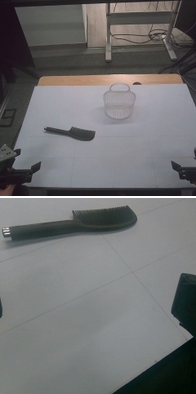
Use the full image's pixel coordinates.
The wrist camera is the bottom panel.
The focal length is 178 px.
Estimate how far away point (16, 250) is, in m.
0.246
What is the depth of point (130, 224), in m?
0.287
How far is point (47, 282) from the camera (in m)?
0.227
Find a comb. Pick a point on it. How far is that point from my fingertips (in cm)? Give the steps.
Where the fingertips would meet: at (82, 288), depth ≈ 10.8 cm
Comb: at (73, 222), depth ≈ 26.4 cm
Forward = object depth − fingertip depth = 26.4 − 10.8 = 15.6 cm
Right of the fingertips ≈ -0.7 cm
Down from the fingertips ≈ -10.5 cm
Total distance = √(forward² + right² + down²) = √(15.6² + (-0.7)² + (-10.5)²) = 18.8 cm
